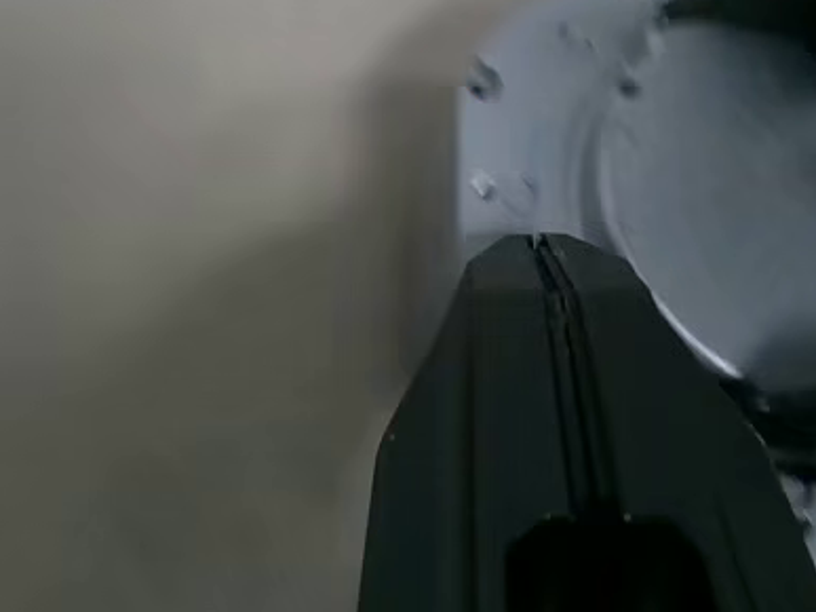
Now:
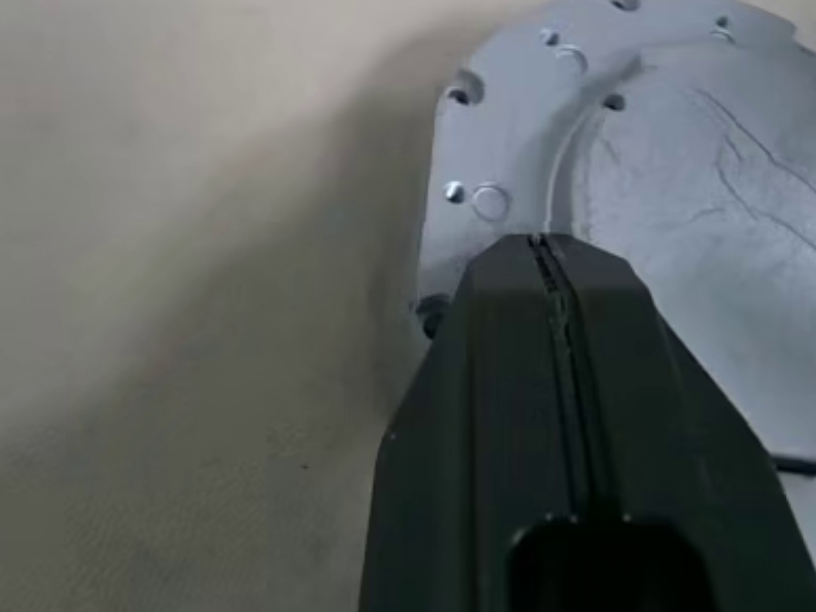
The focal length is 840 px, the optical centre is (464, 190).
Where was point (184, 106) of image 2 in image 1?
[260, 117]
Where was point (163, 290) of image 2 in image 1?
[225, 285]
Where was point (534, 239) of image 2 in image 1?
on the gripper
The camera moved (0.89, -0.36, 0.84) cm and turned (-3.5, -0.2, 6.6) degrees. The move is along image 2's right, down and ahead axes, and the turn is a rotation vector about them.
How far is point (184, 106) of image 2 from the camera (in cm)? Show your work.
Match in image 1: (260, 117)
Lens distortion: small
Corrected for the turn = (260, 117) rotated by (3.5, 0.2, -6.6) degrees = (252, 89)
Shift in x = 252 - 184 = 68 px
Pixels from centre = 252 - 464 = -212 px
Depth = (focal length * move right - pixels from centre * move ahead) / shift = (840 * 0.89 - (-212) * 0.84) / 68 = (747.6 - (-178.08)) / 68 = 925.68 / 68 = 13.6 cm
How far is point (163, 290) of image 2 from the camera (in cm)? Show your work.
Match in image 1: (225, 285)
Lens distortion: small
Corrected for the turn = (225, 285) rotated by (3.5, 0.2, -6.6) degrees = (239, 260)
Shift in x = 239 - 163 = 76 px
Pixels from centre = 239 - 464 = -225 px
Depth = (focal length * move right - pixels from centre * move ahead) / shift = (840 * 0.89 - (-225) * 0.84) / 76 = (747.6 - (-189)) / 76 = 936.6 / 76 = 12.3 cm
